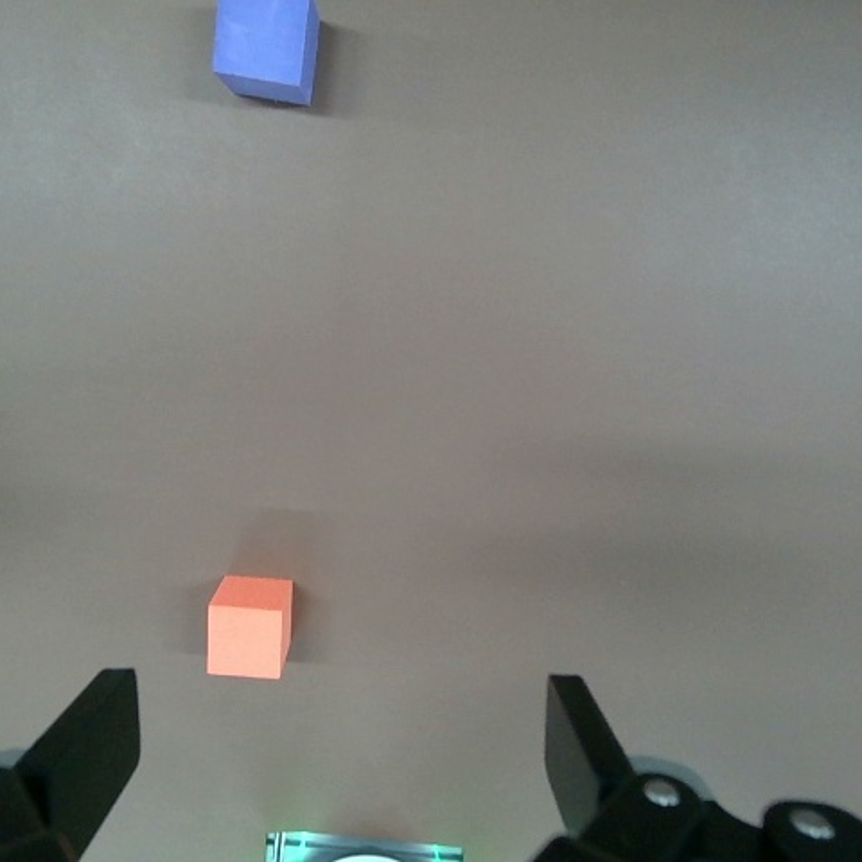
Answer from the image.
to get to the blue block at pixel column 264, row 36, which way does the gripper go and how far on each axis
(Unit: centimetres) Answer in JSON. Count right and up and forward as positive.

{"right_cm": -7.1, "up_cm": 28.6, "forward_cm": 32.6}

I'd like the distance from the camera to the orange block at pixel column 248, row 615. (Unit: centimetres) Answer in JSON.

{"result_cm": 56.4}

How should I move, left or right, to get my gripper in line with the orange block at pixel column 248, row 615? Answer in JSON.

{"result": "left"}

